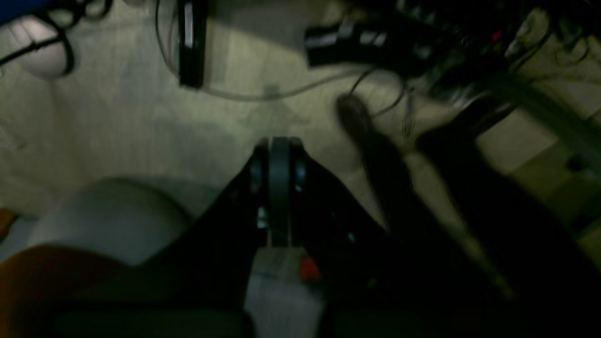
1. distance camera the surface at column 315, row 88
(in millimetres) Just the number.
182
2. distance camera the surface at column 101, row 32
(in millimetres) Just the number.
166
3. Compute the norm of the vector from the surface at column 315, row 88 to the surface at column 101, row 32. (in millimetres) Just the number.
145
